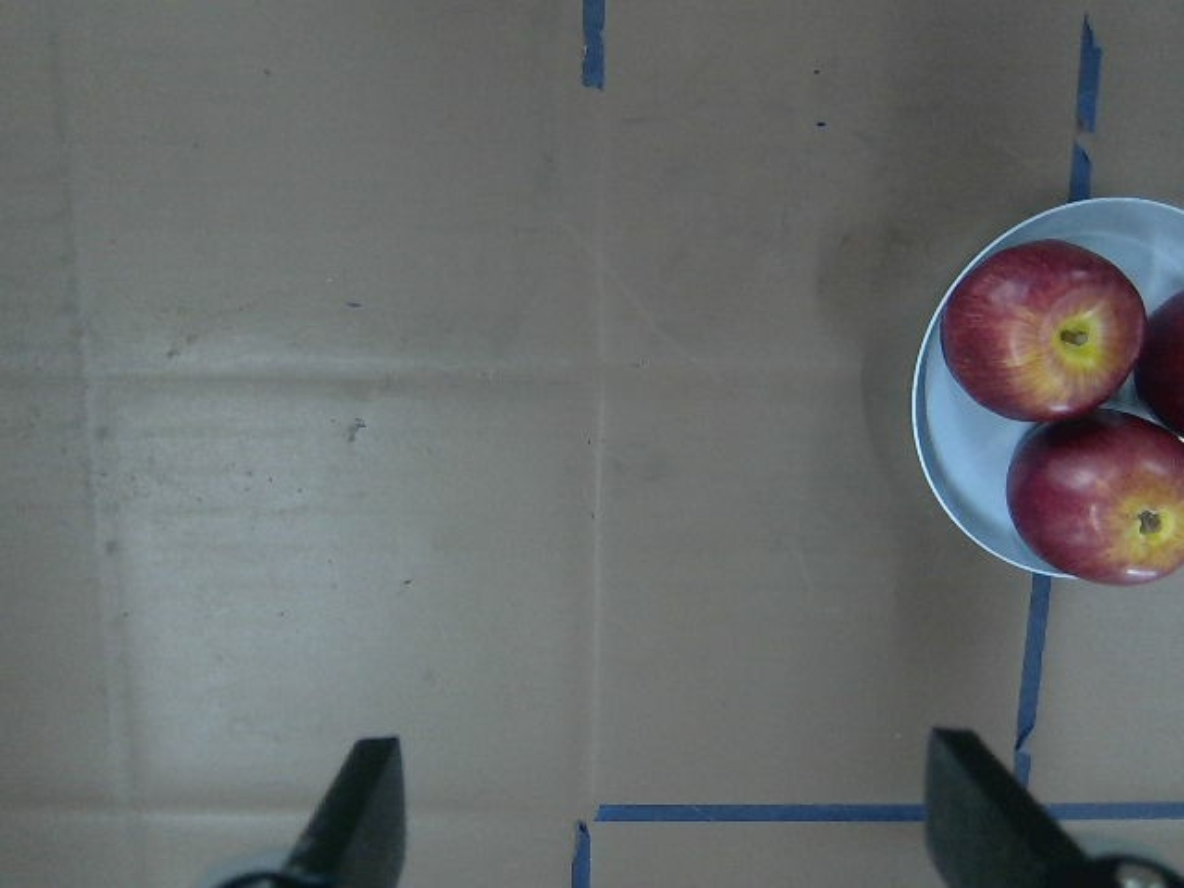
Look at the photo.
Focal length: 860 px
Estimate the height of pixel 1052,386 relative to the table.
6.8 cm
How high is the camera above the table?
41.9 cm
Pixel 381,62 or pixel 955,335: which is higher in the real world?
pixel 955,335
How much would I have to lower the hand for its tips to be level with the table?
27.1 cm
